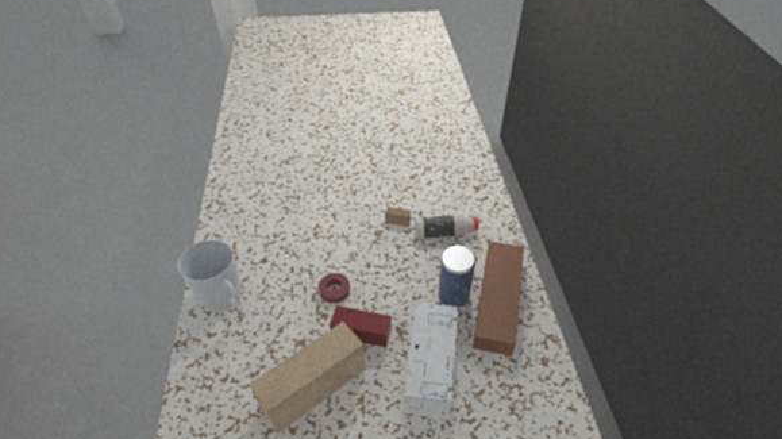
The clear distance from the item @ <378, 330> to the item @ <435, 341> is 4.3 cm.
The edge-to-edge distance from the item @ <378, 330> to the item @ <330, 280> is 3.6 cm.
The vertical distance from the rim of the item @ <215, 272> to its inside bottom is 10.8 cm.
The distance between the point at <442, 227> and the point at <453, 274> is 20.0 cm.
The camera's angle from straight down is 44°.
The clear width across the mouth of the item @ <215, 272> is 9.7 cm.
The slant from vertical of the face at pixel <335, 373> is 1°.
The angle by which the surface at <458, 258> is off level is 0°.
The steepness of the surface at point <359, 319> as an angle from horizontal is 0°.
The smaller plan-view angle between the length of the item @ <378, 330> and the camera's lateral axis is 14°.
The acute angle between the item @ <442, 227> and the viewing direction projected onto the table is 85°.
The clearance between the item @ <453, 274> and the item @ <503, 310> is 2.0 cm.
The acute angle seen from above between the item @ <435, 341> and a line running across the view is 82°.
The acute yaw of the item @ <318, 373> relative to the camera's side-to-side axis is 38°.
